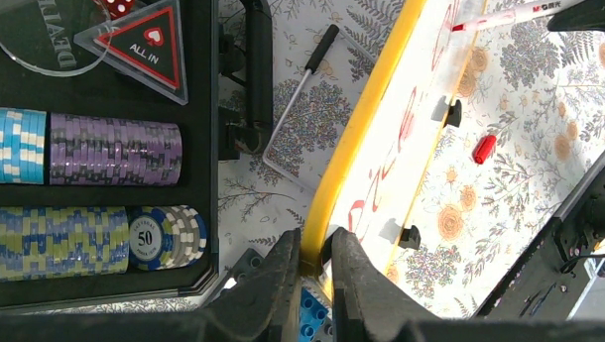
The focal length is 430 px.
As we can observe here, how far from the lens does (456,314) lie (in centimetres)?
46.1

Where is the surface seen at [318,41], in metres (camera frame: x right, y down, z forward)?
(0.016, -0.120, 0.399)

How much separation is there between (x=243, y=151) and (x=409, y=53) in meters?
0.21

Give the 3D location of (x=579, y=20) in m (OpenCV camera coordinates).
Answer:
(0.158, -0.086, 0.235)

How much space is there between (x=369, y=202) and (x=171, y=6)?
196mm

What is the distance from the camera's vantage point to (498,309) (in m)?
0.49

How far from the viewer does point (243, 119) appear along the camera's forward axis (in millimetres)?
339

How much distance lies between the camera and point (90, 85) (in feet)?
0.84

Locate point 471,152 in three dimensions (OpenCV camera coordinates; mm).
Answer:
(199, -22, 492)

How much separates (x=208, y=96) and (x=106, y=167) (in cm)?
8.2

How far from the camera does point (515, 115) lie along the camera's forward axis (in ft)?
1.77

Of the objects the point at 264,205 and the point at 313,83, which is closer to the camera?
the point at 264,205

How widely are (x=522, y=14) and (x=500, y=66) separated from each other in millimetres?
323

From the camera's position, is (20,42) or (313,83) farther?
(313,83)

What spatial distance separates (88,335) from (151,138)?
0.778ft

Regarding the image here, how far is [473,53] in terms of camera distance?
20.00 inches

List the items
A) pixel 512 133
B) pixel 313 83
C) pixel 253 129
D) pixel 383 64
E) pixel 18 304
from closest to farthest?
pixel 383 64, pixel 18 304, pixel 253 129, pixel 313 83, pixel 512 133

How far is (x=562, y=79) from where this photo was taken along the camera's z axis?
605 mm

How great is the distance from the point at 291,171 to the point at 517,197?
0.33m

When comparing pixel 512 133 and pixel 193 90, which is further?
pixel 512 133

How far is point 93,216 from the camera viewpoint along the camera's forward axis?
24.1cm

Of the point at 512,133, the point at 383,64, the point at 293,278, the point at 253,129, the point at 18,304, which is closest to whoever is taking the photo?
the point at 293,278

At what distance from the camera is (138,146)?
0.25m
